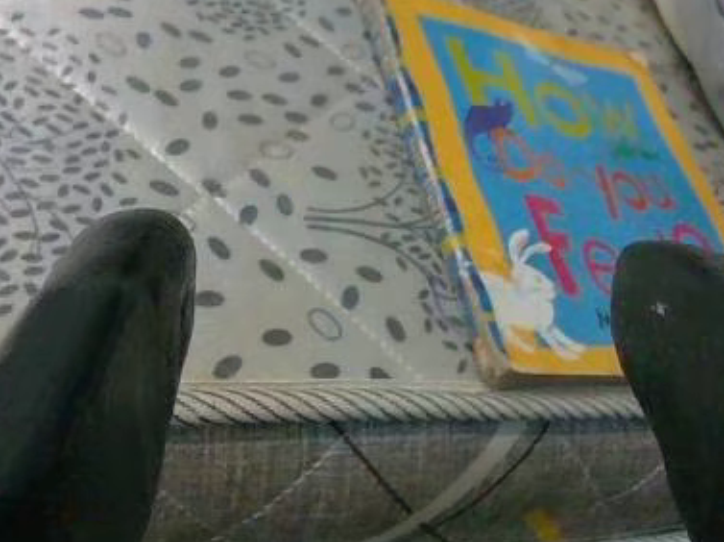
1. Work out how far the surface at (x=196, y=383) is from the camera's viewpoint. (Unit: centimetres) A rough figure will do. Write numbers in words.
Twenty-one centimetres.
2. Camera distance of the surface at (x=534, y=127)? (Unit: centimetres) A rough figure will do. Write numbers in words.
Thirty-three centimetres.
3. Can you estimate how far the surface at (x=12, y=143) is from the surface at (x=552, y=441)? (Unit: centimetres) A rough figure will do. Write numbers in words.
Nineteen centimetres.
4. Between the surface at (x=408, y=295) and the surface at (x=181, y=494), what's the distance? (Unit: centimetres) A rough figure will do. Write numbers in words.
Nine centimetres.
5. How much distance separates the camera from the surface at (x=12, y=143)? (Unit: centimetres) A rough figure will do. Write numbers in words.
Twenty-three centimetres.
6. Which of the surface at (x=181, y=494) and the surface at (x=408, y=295) is the camera farther from?
The surface at (x=408, y=295).
7. distance from camera to the surface at (x=275, y=83)? (Unit: centimetres) A rough figure will do. Write numbers in words.
Twenty-nine centimetres.
8. Find the real distance, not the image one, between the surface at (x=534, y=127) and the surface at (x=275, y=83). (Unit: centimetres) A rough figure will do. Write numbers in words.
Twelve centimetres.
